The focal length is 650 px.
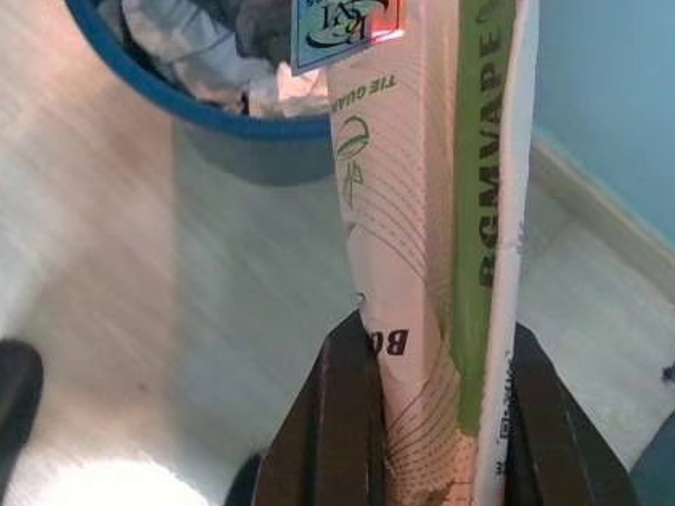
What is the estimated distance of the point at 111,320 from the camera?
642 mm

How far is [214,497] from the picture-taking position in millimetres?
619

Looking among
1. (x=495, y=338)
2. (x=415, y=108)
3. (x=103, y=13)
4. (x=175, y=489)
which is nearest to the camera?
(x=495, y=338)

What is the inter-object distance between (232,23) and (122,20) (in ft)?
0.279

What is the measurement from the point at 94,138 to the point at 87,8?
0.278m

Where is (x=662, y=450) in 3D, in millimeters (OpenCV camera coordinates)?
(329, 200, 656)

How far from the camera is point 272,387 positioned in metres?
0.646

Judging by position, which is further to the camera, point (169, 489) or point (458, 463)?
point (169, 489)

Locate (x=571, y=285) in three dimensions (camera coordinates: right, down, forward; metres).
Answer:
(0.250, 0.035, 0.696)

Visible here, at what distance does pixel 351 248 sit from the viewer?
0.092 metres

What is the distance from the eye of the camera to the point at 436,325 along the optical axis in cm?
7.9

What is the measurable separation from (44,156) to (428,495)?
2.190ft

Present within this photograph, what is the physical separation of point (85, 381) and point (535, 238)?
0.479m

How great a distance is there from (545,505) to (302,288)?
60.4 centimetres

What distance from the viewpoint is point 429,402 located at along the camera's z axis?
7.7 centimetres

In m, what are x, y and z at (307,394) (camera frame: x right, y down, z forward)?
(-0.004, 0.017, 0.080)

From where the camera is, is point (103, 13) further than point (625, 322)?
No

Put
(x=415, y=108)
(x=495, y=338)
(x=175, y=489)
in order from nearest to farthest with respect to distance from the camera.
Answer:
(x=495, y=338), (x=415, y=108), (x=175, y=489)

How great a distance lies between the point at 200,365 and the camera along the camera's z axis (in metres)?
0.644

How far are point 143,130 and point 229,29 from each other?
18.4 cm

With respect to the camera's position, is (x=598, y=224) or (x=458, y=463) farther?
(x=598, y=224)

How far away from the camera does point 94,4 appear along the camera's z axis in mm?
448

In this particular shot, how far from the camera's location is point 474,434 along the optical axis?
0.241 ft
